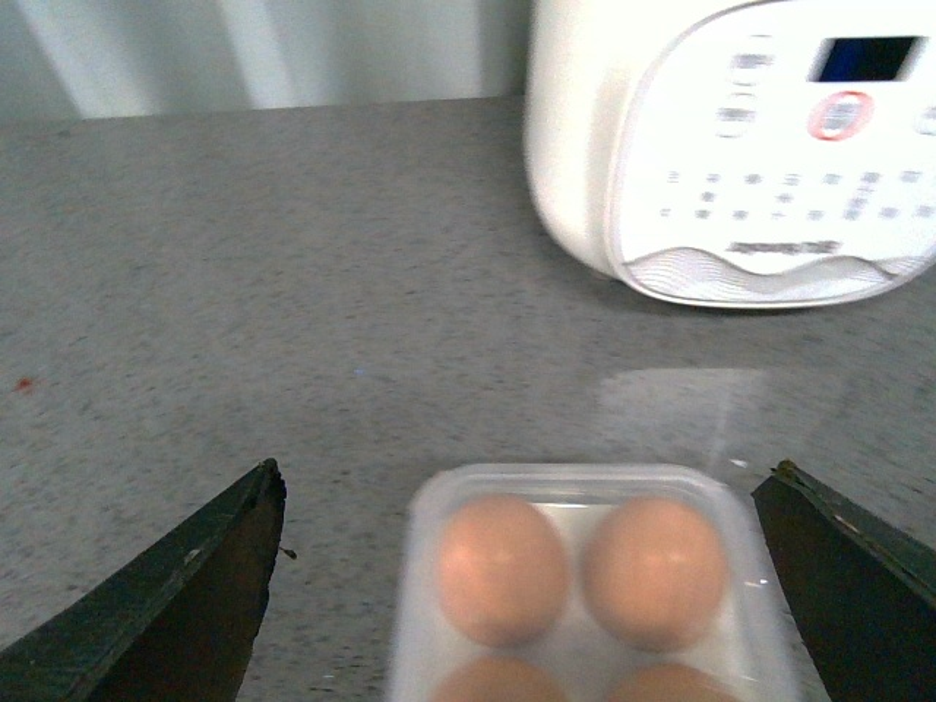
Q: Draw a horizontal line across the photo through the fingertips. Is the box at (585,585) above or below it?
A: below
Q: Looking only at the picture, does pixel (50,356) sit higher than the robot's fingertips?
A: yes
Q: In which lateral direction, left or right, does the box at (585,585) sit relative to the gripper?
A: right
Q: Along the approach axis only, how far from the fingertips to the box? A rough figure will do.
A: ~0.03 m
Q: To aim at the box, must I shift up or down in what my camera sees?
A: down
